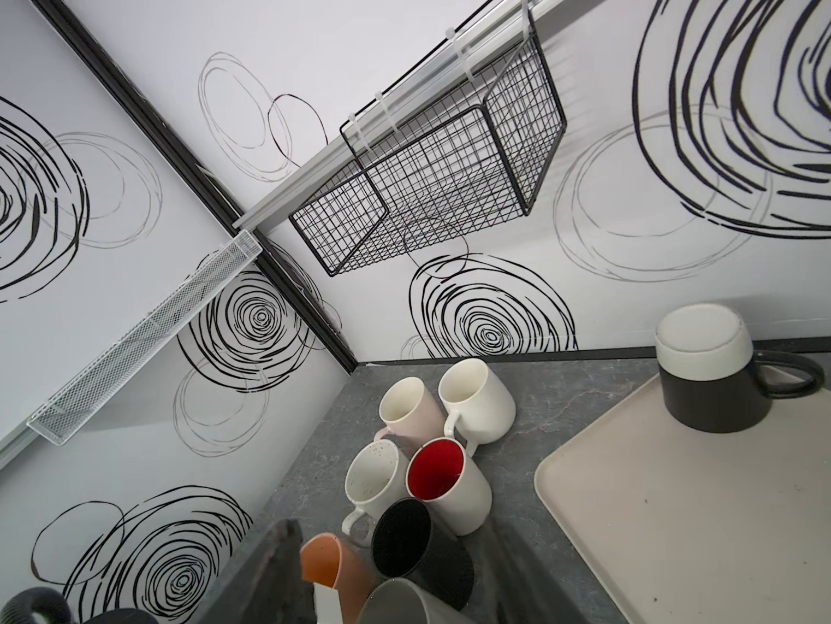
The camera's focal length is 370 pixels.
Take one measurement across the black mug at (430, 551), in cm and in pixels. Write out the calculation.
Actual size ≈ 12.0 cm
Opposite edges: (375, 526), (474, 571)
Size in the image = √((474 − 375)² + (571 − 526)²) = 109 px
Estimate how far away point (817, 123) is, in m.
0.310
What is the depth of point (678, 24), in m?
0.314
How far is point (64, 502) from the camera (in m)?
0.598
